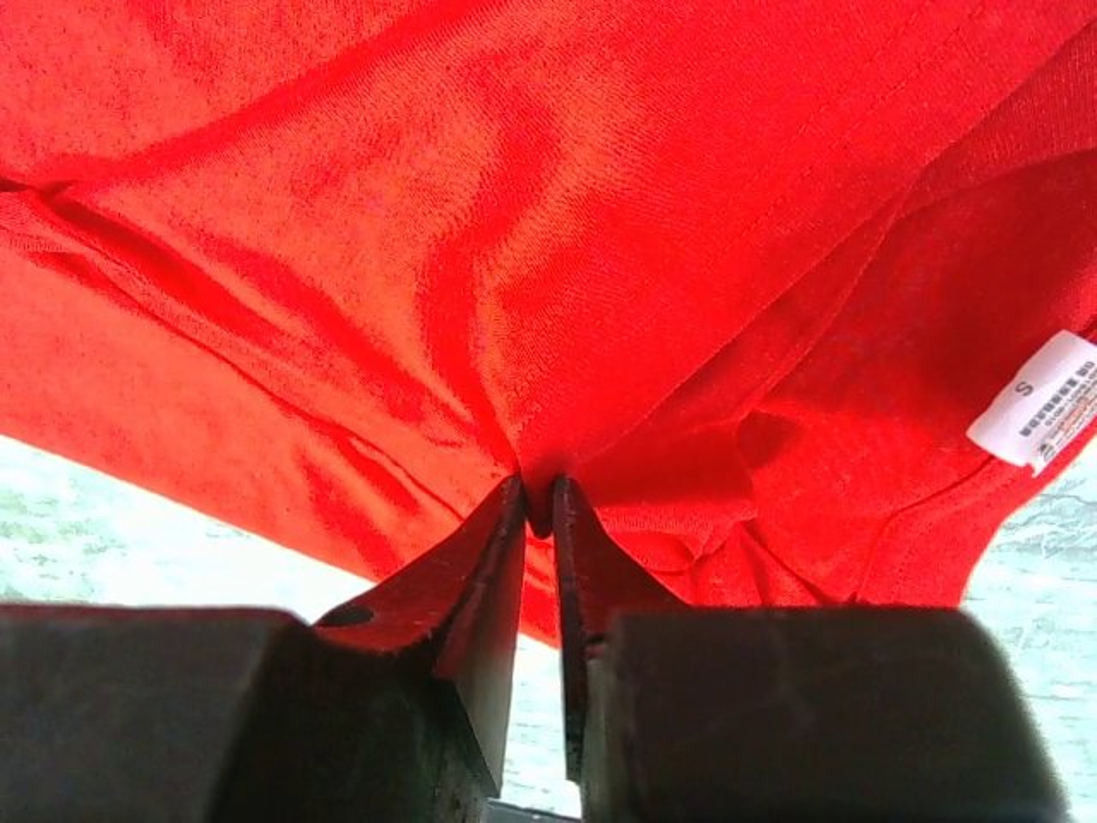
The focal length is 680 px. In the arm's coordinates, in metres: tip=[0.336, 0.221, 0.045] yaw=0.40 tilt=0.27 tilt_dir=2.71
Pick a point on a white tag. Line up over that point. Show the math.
White tag: at (1049, 402)
Spot straight below the gripper: (539, 488)
Offset right in the image: about 0.097 m
Offset up in the image: about 0.029 m
Image right, in the arm's axes = (cos(yaw), sin(yaw)) = (cos(0.40), sin(0.40)) = (0.921, 0.389)
Image up, in the arm's axes = (-sin(yaw), cos(yaw)) = (-0.389, 0.921)
Move = offset right * image right + offset up * image up = 0.097 * (0.921, 0.389) + 0.029 * (-0.389, 0.921) = (0.078, 0.064) m
Goal = tip + move = (0.336, 0.221) + (0.078, 0.064) = (0.414, 0.285) m
Length of the move = sqrt(0.078^2 + 0.064^2) = 0.101 m
Already lined up (within 0.02 m)? 0.101 >= 0.02, so no
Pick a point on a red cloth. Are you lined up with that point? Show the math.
Red cloth: at (348, 261)
Spot straight below the gripper: (539, 488)
Offset right in the image: about -0.047 m
Offset up in the image: about 0.040 m
Image right, in the arm's axes = (cos(yaw), sin(yaw)) = (cos(0.40), sin(0.40)) = (0.921, 0.389)
Image up, in the arm's axes = (-sin(yaw), cos(yaw)) = (-0.389, 0.921)
Move = offset right * image right + offset up * image up = -0.047 * (0.921, 0.389) + 0.040 * (-0.389, 0.921) = (-0.059, 0.019) m
Goal = tip + move = (0.336, 0.221) + (-0.059, 0.019) = (0.277, 0.240) m
Length of the move = sqrt((-0.059)^2 + 0.019^2) = 0.062 m
Lined up (within 0.02 m)? 0.062 >= 0.02, so no
